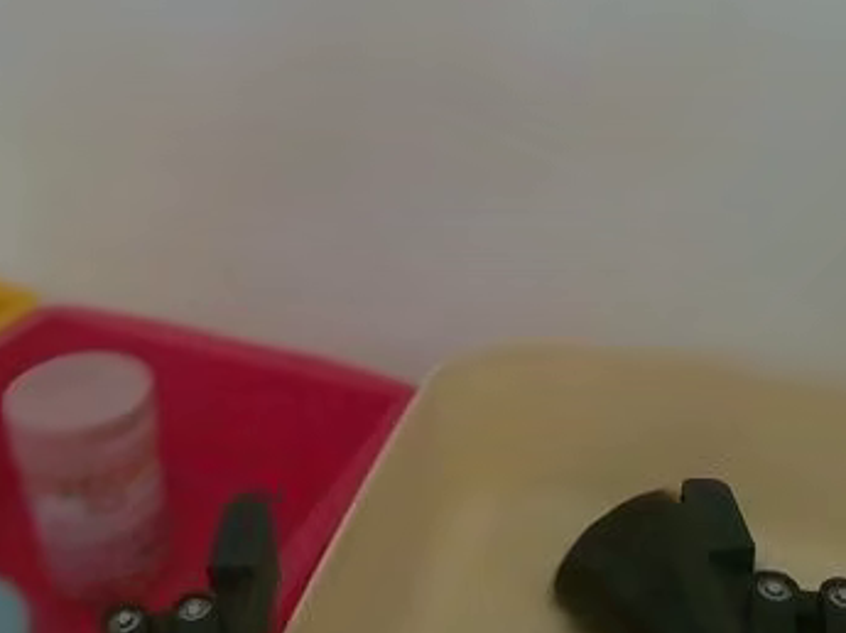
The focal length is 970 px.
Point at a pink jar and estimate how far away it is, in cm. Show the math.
Pixel: (82, 410)
Edges: (74, 355), (97, 602)
Size in the image = √((97 - 74)² + (602 - 355)²) = 248 px
Physical size ≈ 9.0 cm
Depth = focal length · physical size / size in the image = 970 · 9.0 / 248 = 35.2 cm
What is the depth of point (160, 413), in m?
0.406
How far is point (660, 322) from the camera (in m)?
0.416
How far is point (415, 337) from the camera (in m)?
0.460
